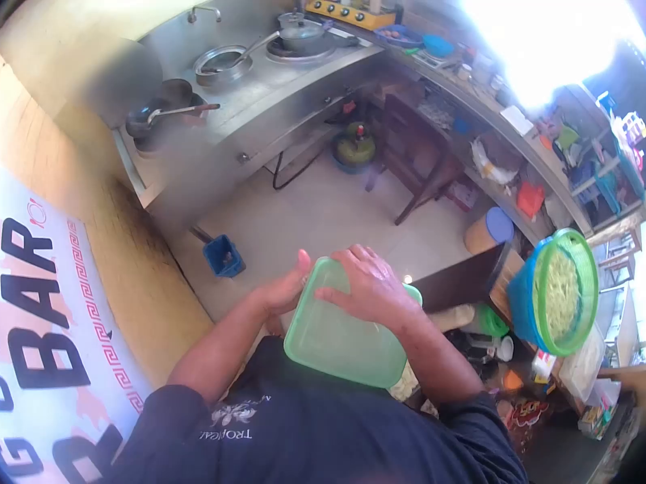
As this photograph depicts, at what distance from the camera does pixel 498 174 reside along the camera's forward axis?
42.74 inches

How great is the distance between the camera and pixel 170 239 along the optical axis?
1045 millimetres

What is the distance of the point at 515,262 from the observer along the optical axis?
1.469ft

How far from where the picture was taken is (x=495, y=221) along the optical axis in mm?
1246

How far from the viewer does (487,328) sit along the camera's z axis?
22.06 inches

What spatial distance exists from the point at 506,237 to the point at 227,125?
63.75 inches

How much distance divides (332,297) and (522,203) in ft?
4.806

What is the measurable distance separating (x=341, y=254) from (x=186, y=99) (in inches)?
38.27

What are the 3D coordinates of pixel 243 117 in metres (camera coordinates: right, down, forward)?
(-0.316, -0.501, 0.882)

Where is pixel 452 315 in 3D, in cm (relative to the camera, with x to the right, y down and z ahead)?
(37.7, 21.1, 63.6)

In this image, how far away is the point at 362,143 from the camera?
145.1 cm

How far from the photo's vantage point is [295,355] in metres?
0.344

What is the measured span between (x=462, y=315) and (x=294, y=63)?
130.2cm

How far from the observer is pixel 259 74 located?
1.018 metres

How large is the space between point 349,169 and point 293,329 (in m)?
1.395

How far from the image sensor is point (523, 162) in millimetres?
1080

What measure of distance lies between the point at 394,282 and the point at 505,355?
54.0 centimetres

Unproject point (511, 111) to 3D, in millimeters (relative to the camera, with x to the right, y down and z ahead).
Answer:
(968, -658, 867)
